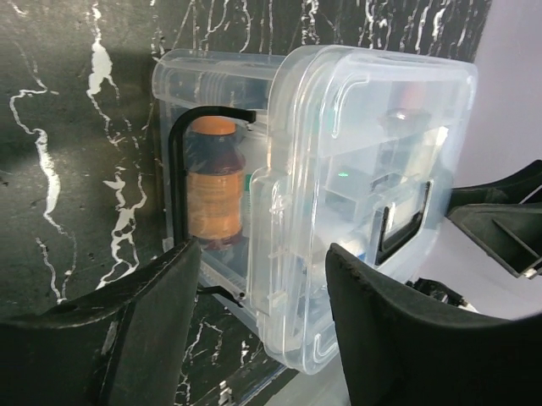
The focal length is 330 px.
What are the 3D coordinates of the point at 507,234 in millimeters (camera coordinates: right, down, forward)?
(209, 25, 282)

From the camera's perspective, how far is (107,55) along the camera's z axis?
0.184 metres

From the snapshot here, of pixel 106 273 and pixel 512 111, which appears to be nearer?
pixel 106 273

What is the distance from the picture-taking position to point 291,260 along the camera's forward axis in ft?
0.497

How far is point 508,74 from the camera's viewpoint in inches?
25.64

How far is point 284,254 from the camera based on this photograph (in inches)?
5.84

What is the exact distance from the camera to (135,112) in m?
0.206

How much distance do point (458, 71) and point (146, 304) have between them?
0.243m

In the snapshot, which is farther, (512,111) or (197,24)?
(512,111)

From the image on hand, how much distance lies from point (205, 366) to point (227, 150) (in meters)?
0.254

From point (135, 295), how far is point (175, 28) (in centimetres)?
18.3

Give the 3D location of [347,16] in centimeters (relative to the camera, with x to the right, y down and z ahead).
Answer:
(8.1, -18.5, 32.2)

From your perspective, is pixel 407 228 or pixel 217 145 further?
pixel 407 228

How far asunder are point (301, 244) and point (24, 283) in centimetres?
16.7

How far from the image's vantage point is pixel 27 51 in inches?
6.23

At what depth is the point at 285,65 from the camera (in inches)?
4.98

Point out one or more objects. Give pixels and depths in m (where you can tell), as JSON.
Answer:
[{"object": "black wire latch", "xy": [175, 169]}, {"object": "orange bottle", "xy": [212, 191], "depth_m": 0.219}, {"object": "clear lid", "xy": [373, 111]}]

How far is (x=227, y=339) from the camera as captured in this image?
36.6 centimetres
